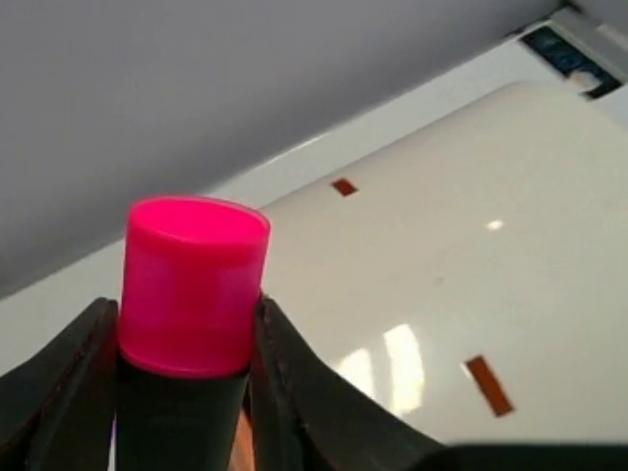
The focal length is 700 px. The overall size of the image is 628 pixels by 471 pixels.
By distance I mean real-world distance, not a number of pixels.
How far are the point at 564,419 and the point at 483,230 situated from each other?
75 mm

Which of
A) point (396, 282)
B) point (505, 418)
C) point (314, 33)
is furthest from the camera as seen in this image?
point (314, 33)

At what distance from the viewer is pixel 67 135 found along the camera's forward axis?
636mm

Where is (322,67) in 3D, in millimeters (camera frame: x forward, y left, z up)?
(709, -7, 168)

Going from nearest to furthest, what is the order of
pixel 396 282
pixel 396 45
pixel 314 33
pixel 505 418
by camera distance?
pixel 505 418 < pixel 396 282 < pixel 314 33 < pixel 396 45

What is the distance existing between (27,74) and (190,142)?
17.9 centimetres

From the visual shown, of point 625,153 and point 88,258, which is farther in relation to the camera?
point 88,258

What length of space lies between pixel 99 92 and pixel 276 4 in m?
0.18

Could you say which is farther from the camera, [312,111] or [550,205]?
[312,111]

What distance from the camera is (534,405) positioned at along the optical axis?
0.856 ft

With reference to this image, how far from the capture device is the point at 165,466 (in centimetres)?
15.1

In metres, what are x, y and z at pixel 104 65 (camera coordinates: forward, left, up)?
(0.605, 0.186, 0.151)

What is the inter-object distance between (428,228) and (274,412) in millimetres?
195

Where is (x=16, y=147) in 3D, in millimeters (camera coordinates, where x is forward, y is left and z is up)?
(622, 276, 82)

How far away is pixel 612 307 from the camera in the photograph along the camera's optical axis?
0.27 m

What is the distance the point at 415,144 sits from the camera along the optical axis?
0.34m

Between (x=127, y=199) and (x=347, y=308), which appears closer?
(x=347, y=308)

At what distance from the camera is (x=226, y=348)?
136 millimetres

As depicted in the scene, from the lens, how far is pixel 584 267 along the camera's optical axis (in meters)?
0.27

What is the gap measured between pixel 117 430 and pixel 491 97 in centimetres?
26.8

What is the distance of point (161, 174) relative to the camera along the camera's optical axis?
71.5 cm

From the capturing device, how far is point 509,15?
0.77 meters

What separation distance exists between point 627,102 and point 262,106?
0.33 meters
